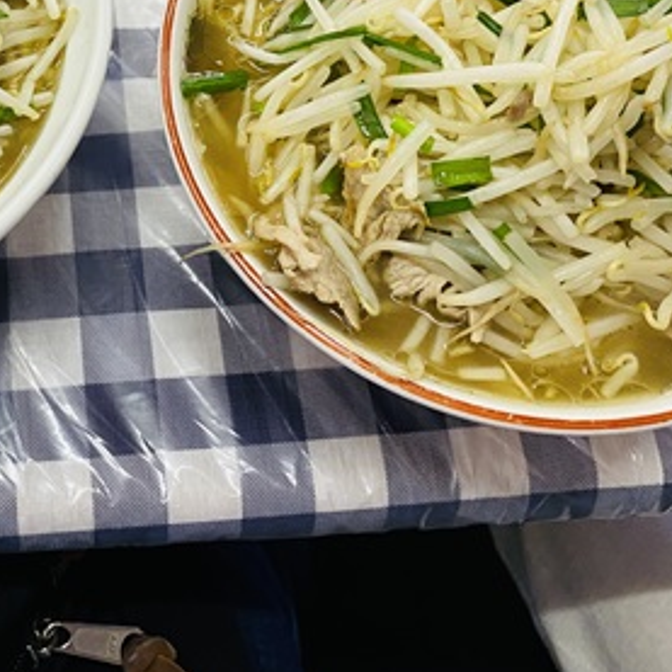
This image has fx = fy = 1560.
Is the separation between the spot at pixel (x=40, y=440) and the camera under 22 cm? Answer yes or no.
no

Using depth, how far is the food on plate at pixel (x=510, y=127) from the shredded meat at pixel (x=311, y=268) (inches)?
2.9 in

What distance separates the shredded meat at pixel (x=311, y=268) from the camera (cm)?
45.4 cm

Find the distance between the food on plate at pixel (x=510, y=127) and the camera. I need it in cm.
46.3 cm

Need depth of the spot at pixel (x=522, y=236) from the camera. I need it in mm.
461 mm

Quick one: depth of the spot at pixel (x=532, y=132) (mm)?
463 mm

